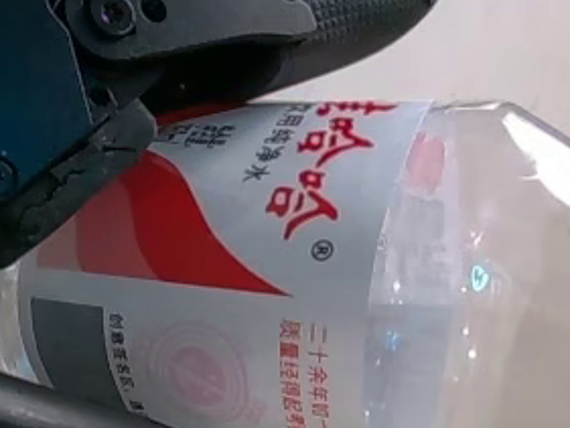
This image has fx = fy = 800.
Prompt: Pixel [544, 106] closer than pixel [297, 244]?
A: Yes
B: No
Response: B

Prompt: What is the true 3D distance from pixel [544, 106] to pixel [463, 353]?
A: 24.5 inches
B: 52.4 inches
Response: A

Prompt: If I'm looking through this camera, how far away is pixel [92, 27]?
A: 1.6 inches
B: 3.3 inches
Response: B

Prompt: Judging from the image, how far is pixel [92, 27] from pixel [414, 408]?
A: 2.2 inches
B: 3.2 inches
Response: A

